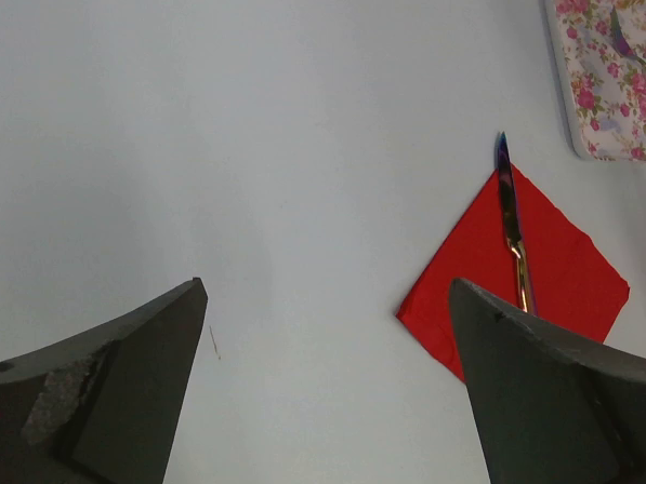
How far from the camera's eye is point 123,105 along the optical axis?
30.5 cm

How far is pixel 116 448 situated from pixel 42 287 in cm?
22.8

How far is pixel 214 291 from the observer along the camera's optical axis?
1.006 feet

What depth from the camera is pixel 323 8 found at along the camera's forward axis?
370mm

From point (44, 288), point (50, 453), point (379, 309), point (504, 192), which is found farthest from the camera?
point (504, 192)

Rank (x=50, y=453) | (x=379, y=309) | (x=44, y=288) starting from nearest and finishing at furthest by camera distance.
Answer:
(x=50, y=453), (x=44, y=288), (x=379, y=309)

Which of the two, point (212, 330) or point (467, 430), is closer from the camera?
point (212, 330)

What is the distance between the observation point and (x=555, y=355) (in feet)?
0.267

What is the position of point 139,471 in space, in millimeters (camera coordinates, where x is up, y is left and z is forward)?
(-55, 44, 101)

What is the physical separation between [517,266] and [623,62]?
0.301 metres

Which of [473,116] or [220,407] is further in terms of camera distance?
[473,116]

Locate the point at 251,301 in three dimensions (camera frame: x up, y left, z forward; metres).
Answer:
(-0.044, 0.053, 0.313)

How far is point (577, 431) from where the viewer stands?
0.072m

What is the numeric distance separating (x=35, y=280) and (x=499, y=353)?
0.284 metres

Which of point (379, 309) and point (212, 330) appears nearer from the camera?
point (212, 330)

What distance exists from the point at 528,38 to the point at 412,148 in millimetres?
205

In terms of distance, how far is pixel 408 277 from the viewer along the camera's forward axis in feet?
1.169

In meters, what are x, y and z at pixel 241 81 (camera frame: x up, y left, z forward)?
(0.128, 0.065, 0.336)

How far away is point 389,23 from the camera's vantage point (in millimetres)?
390

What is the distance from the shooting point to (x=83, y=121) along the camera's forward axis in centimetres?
29.6

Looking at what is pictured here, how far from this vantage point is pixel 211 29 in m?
0.335

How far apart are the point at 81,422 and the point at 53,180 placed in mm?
258

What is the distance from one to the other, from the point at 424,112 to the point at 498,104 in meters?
0.089
